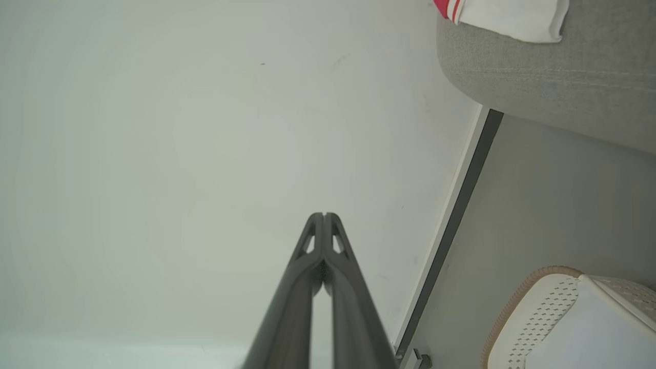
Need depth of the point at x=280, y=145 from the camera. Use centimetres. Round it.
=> 62 centimetres
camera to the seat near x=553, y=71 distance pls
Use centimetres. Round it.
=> 18 centimetres
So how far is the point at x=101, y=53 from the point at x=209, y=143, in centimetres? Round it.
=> 27 centimetres
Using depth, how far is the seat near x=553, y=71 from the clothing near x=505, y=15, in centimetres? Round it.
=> 6 centimetres
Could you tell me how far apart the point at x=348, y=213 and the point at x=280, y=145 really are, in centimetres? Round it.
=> 27 centimetres
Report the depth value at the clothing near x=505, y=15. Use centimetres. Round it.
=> 19 centimetres
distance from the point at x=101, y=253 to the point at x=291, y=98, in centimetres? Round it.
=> 72 centimetres
